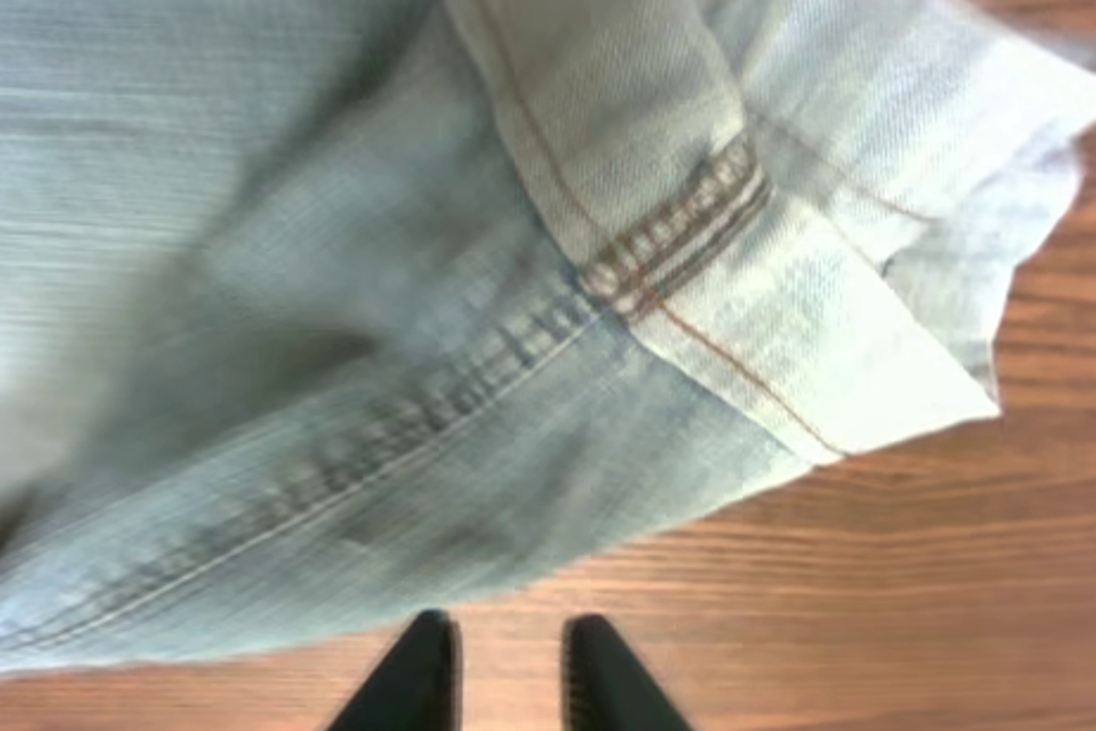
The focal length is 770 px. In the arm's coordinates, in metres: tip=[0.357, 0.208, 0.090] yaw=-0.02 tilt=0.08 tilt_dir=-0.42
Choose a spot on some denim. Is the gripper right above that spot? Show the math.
Denim: pixel (354, 267)
Spot straight below the gripper: (485, 396)
Offset right in the image ≈ -0.026 m
Offset up in the image ≈ 0.020 m
Image right, in the arm's axes = (cos(yaw), sin(yaw)) = (cos(-0.02), sin(-0.02)) = (1.000, -0.020)
Image up, in the arm's axes = (-sin(yaw), cos(yaw)) = (0.020, 1.000)
Move = offset right × image right + offset up × image up = -0.026 × (1.000, -0.020) + 0.020 × (0.020, 1.000) = (-0.026, 0.021) m
Target = tip + move = (0.357, 0.208) + (-0.026, 0.021) = (0.331, 0.229) m
Length of the move = √((-0.026)² + 0.021²) = 0.033 m
Lined up (within 0.02 m)? 0.033 ≥ 0.02, so no
